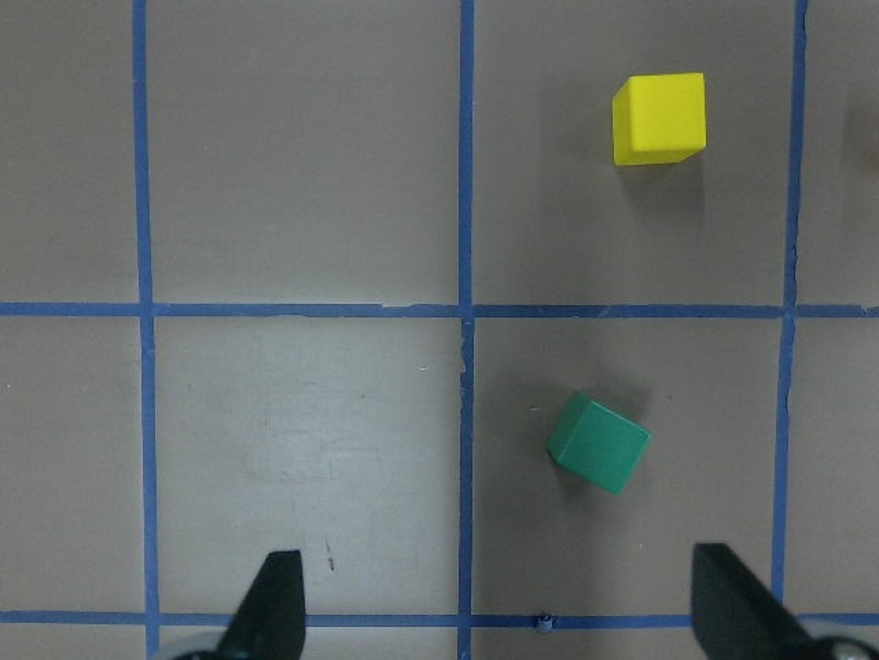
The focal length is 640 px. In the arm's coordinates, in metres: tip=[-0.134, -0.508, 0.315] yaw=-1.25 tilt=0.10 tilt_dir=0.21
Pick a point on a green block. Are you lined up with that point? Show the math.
Green block: pixel (596, 443)
Where the gripper would land: (459, 403)
Gap right in the picture ≈ 0.090 m
Gap up in the picture ≈ -0.023 m
Picture right, in the arm's axes = (cos(yaw), sin(yaw)) = (cos(-1.25), sin(-1.25)) = (0.315, -0.949)
Picture up, in the arm's axes = (-sin(yaw), cos(yaw)) = (0.949, 0.315)
Move = gap right * picture right + gap up * picture up = 0.090 * (0.315, -0.949) + (-0.023) * (0.949, 0.315) = (0.007, -0.093) m
New position = tip + move = (-0.134, -0.508) + (0.007, -0.093) = (-0.127, -0.601) m
Length of the move = sqrt(0.007^2 + (-0.093)^2) = 0.093 m
Lined up (within 0.02 m)? 0.093 >= 0.02, so no
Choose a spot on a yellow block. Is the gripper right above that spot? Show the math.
Yellow block: pixel (657, 109)
Where the gripper would land: (459, 403)
Gap right in the picture ≈ 0.133 m
Gap up in the picture ≈ 0.198 m
Picture right, in the arm's axes = (cos(yaw), sin(yaw)) = (cos(-1.25), sin(-1.25)) = (0.315, -0.949)
Picture up, in the arm's axes = (-sin(yaw), cos(yaw)) = (0.949, 0.315)
Move = gap right * picture right + gap up * picture up = 0.133 * (0.315, -0.949) + 0.198 * (0.949, 0.315) = (0.230, -0.064) m
New position = tip + move = (-0.134, -0.508) + (0.230, -0.064) = (0.096, -0.572) m
Length of the move = sqrt(0.230^2 + (-0.064)^2) = 0.239 m
Lined up (within 0.02 m)? 0.239 >= 0.02, so no
